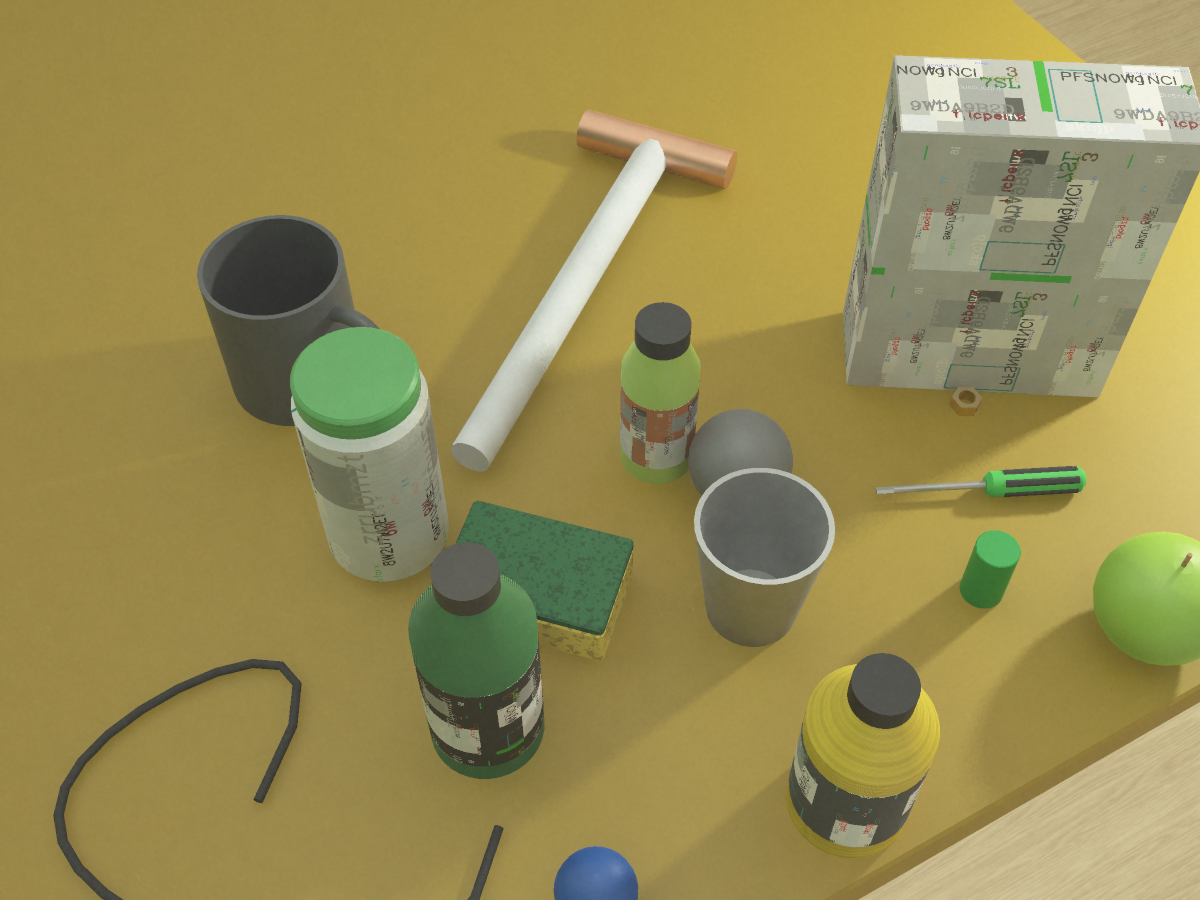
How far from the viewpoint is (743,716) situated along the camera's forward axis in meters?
0.74

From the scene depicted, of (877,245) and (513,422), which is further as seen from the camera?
(513,422)

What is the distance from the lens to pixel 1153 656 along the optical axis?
2.375 ft

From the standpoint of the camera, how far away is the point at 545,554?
756 mm

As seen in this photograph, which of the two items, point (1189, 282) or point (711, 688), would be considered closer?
point (711, 688)

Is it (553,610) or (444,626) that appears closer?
(444,626)

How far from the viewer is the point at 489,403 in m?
0.83

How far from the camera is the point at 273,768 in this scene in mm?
714

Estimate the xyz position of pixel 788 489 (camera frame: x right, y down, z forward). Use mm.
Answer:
(98, 21, 733)

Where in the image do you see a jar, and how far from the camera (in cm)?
[370,452], 68.6 cm

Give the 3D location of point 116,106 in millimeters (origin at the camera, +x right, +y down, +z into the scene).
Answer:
(-354, -251, 1031)

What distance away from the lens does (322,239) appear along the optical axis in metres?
0.82

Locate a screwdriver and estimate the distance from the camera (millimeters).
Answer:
(1010,483), 808 millimeters

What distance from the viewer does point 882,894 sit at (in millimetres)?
1576

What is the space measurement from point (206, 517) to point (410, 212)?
27.0 cm

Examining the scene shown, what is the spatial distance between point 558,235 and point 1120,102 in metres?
0.37

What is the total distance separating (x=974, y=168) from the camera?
726 mm

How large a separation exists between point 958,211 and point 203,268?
420 millimetres

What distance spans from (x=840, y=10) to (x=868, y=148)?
16.0cm
